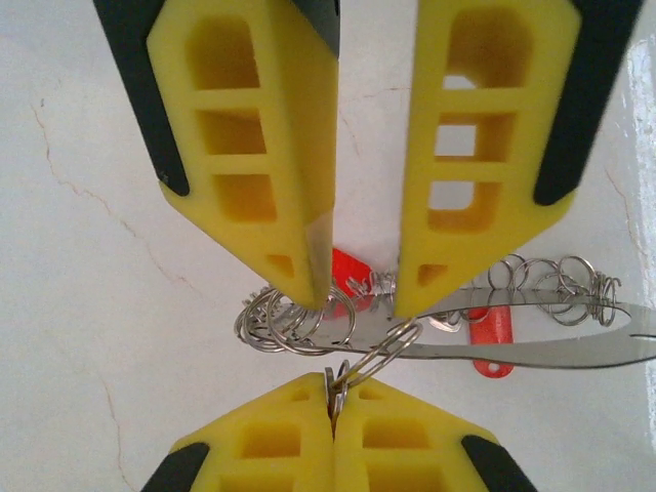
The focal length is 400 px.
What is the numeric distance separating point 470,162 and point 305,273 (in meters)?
0.036

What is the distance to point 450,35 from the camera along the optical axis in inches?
2.05

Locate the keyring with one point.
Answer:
[533, 349]

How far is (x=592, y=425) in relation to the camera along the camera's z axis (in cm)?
20.9

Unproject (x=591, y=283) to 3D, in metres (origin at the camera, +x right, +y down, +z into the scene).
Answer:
(0.138, 0.020, 0.209)

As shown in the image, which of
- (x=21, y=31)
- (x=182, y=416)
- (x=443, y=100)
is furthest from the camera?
(x=21, y=31)

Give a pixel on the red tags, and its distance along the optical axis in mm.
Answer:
(490, 330), 222 mm

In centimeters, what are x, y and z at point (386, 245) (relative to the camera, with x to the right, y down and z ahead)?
(3.5, 0.0, 24.0)

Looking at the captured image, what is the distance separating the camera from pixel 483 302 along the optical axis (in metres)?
0.223

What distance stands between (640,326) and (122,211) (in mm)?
333

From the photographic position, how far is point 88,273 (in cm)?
30.7

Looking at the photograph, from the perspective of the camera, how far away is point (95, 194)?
306mm

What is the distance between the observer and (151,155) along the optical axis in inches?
2.76

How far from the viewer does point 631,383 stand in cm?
20.4

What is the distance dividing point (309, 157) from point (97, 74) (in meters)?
0.307

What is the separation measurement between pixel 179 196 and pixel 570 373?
0.728 feet

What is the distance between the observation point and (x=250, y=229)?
7.6 cm

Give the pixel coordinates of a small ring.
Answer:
(384, 349)

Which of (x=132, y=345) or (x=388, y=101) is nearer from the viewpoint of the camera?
(x=388, y=101)

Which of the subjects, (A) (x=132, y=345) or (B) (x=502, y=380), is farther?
(A) (x=132, y=345)
